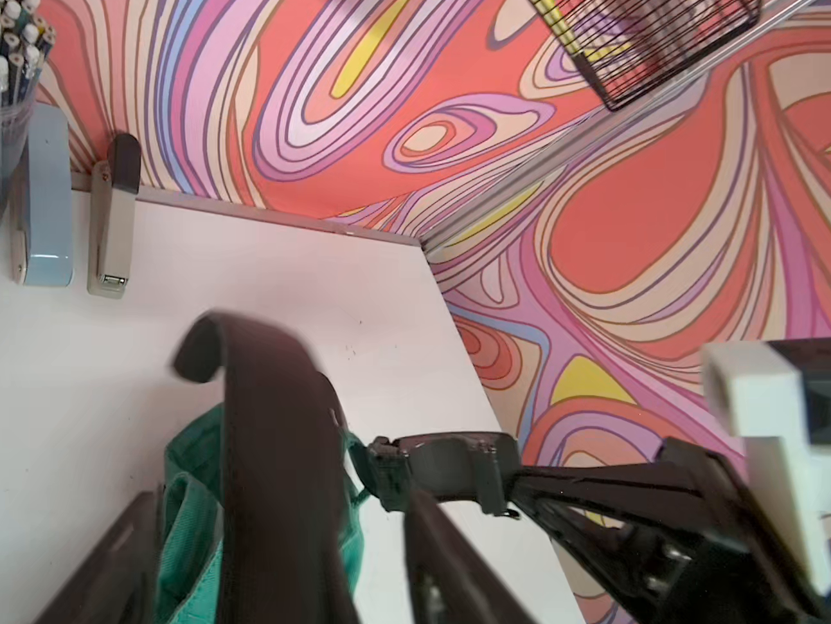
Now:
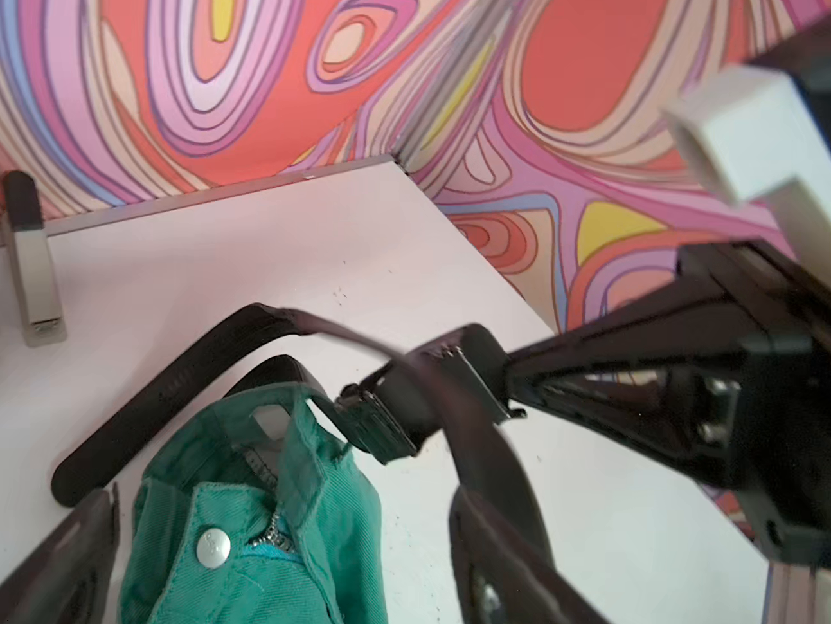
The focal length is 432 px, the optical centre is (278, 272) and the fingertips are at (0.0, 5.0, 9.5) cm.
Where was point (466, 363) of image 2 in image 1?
[494, 462]
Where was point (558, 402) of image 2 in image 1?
[547, 518]
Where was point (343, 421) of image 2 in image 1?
[369, 467]
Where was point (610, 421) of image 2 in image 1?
[581, 547]
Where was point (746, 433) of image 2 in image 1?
[682, 594]
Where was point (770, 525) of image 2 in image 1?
out of view
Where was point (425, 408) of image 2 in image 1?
[441, 479]
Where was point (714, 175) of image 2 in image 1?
[725, 410]
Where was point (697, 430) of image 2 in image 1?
[644, 577]
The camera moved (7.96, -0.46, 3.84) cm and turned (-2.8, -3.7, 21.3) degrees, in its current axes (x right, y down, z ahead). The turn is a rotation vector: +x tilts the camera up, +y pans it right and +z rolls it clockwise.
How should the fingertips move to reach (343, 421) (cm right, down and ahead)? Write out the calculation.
Match in image 1: (369, 467)
Lens distortion: small
Without the rotation = (369, 467) rotated by (2.8, 3.7, -21.3) degrees = (457, 395)
Shift in x = 457 - 343 = 114 px
Pixels from centre = 457 - 278 = 179 px
Depth = (focal length × move right - pixels from centre × move ahead) / shift = (432 × 7.96 - 179 × 3.84) / 114 = (3438.72 - 687.36) / 114 = 2751.36 / 114 = 24.1 cm
Right of the camera ≈ 3.6 cm
Down from the camera ≈ 7.8 cm
From the fingertips = (right, down, depth) - fingertips = (3.6, 7.8, 24.1) - (0.0, 5.0, 9.5) = (3.6, 2.8, 14.6) cm
Would the fingertips close on that exact spot? no
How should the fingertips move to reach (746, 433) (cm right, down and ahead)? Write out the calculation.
Match in image 1: (682, 594)
Lens distortion: small, but non-square pixels can throw off triangulation
Depth ≈ 14.7 cm
Right of the camera ≈ 16.0 cm
Down from the camera ≈ 5.1 cm
From the fingertips = (right, down, depth) - fingertips = (16.0, 5.1, 14.7) - (0.0, 5.0, 9.5) = (16.0, 0.1, 5.2) cm
Would the fingertips close on that exact spot? no
